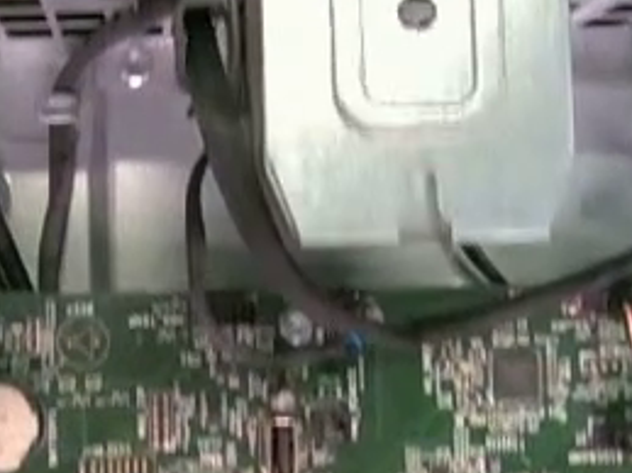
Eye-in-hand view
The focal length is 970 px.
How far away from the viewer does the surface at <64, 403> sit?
Roughly 22.5 centimetres from the viewpoint.
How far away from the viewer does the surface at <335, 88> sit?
Roughly 15.5 centimetres from the viewpoint.
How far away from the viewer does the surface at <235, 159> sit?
Roughly 16.1 centimetres from the viewpoint.
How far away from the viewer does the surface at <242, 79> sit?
Roughly 17.0 centimetres from the viewpoint.
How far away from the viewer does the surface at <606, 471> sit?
Roughly 24.7 centimetres from the viewpoint.
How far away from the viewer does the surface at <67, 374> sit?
Roughly 22.6 centimetres from the viewpoint.
